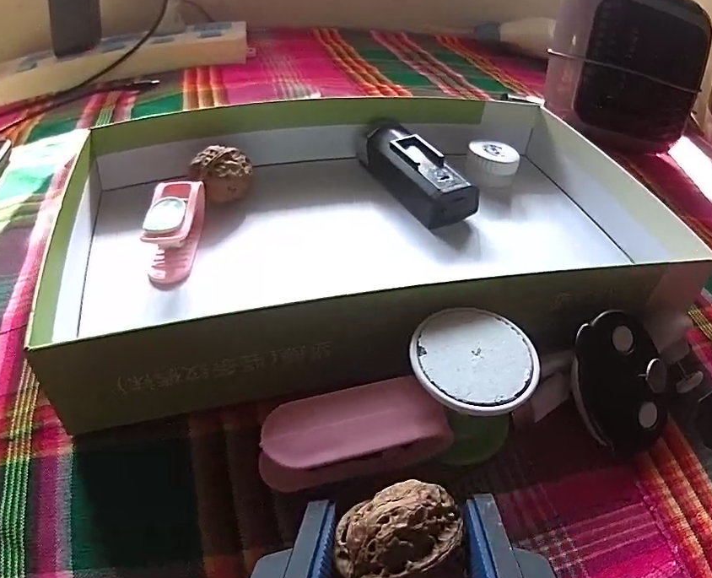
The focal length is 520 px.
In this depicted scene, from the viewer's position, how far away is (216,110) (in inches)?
8.94

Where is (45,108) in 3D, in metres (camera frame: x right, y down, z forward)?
(-0.240, -0.149, 0.336)

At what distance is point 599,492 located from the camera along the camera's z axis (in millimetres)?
131

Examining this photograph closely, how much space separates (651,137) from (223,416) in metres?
0.344

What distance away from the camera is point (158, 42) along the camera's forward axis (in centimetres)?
37.9

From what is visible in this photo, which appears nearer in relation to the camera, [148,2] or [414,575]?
[414,575]

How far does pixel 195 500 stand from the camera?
123 mm

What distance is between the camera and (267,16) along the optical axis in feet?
1.637

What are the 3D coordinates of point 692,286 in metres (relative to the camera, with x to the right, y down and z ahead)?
(0.131, -0.006, 0.174)

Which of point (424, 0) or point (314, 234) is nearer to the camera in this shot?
point (314, 234)

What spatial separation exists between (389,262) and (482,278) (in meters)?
0.065

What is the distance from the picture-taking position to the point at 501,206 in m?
0.244

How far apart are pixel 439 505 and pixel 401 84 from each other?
1.151 feet

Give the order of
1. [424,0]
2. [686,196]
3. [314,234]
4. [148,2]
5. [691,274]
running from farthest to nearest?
[424,0]
[148,2]
[686,196]
[314,234]
[691,274]

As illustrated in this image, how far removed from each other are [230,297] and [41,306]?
69 millimetres

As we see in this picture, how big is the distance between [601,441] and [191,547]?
118 mm

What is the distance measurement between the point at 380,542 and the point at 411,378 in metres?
0.044

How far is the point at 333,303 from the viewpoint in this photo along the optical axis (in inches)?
5.06

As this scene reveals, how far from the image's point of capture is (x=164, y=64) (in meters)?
0.380

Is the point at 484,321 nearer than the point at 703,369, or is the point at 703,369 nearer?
the point at 484,321

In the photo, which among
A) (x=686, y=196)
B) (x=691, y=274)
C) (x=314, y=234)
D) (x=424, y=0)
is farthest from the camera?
(x=424, y=0)

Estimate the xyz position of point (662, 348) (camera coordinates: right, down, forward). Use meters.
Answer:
(0.108, 0.018, 0.160)

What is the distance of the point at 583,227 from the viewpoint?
9.41 inches
